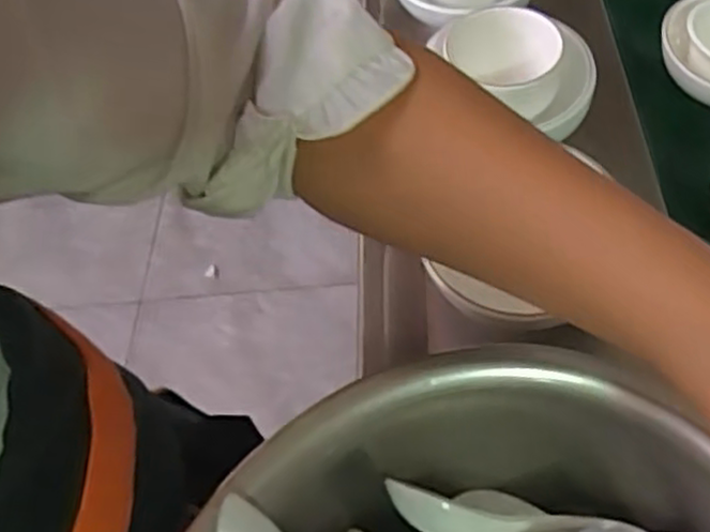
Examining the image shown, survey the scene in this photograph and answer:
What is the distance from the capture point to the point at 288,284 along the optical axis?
1.522 m

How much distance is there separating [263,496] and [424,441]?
7.8cm

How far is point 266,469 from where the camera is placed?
0.285 metres

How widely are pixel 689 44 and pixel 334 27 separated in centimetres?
36.6

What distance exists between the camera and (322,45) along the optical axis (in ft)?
0.850

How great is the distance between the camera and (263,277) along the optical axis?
1534 millimetres

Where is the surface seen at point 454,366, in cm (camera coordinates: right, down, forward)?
(4.2, 4.0, 31.2)

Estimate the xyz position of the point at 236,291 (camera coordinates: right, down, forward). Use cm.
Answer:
(-21.1, 3.7, 152.8)

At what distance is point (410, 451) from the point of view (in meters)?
0.337

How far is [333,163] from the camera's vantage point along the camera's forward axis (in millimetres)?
261

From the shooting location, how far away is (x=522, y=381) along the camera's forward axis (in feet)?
1.033

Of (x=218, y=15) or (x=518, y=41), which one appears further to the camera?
(x=518, y=41)

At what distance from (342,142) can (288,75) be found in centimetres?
3.2

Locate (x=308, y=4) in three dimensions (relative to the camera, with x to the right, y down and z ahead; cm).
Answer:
(-1.6, -9.5, 26.8)

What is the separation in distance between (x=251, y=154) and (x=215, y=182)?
0.082 feet

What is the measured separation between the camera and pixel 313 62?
258 mm

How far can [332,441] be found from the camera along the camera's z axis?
0.980 ft

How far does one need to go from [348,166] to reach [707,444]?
18.4cm

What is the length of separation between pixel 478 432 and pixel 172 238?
131.9 centimetres
